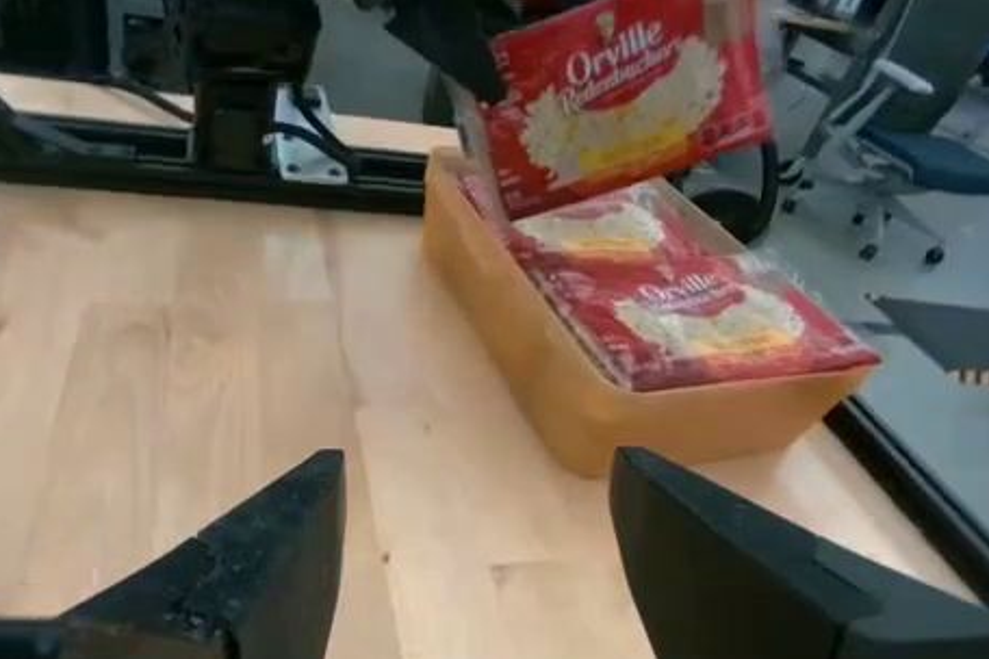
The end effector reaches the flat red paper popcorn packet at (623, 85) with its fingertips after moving 0.101 m right, 0.059 m up and 0.294 m forward.
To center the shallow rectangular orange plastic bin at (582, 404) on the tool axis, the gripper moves 0.070 m right and 0.082 m down.
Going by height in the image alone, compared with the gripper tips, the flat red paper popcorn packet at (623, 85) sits higher.
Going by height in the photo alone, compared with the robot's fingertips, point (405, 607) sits lower.
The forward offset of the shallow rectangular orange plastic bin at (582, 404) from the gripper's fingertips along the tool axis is 0.205 m.
